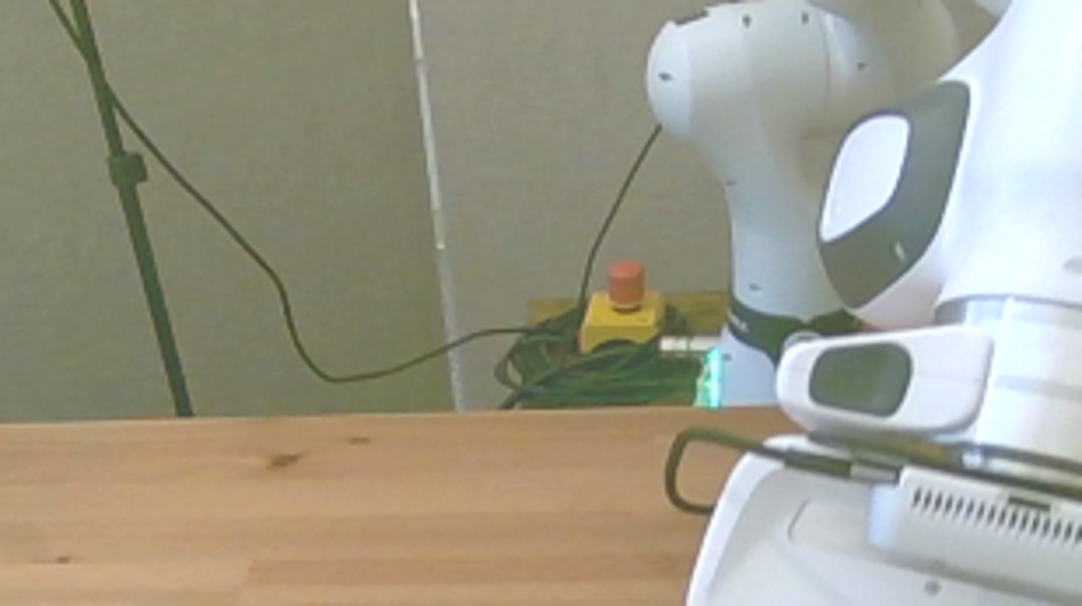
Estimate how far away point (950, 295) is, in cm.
43.5
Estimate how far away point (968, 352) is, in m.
0.42
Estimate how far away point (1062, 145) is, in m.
0.41
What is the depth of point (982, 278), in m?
0.42
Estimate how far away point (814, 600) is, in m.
0.45
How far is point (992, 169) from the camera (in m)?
0.43
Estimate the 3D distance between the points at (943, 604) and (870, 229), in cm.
13.5
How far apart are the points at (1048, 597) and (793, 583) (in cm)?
8.0
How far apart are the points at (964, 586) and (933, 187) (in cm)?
13.4
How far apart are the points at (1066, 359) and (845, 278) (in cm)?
12.0
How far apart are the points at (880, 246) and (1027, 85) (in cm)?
7.5
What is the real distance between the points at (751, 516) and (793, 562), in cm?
2.0
